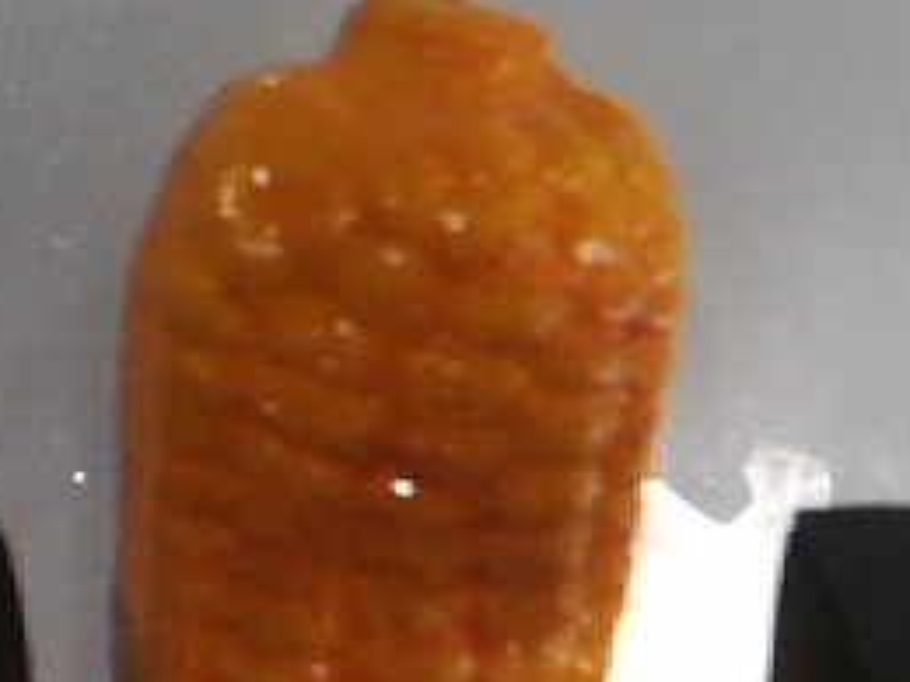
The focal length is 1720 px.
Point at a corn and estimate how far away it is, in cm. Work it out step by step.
Position in the image: (404, 299)
Edge pixels: (122, 518), (633, 532)
Apparent size = √((633 − 122)² + (532 − 518)²) = 511 px
Real size ≈ 3.8 cm
Distance = focal length × real size / apparent size = 1720 × 3.8 / 511 = 12.8 cm
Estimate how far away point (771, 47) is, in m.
0.161
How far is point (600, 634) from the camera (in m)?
0.128
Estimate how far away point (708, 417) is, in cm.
16.6
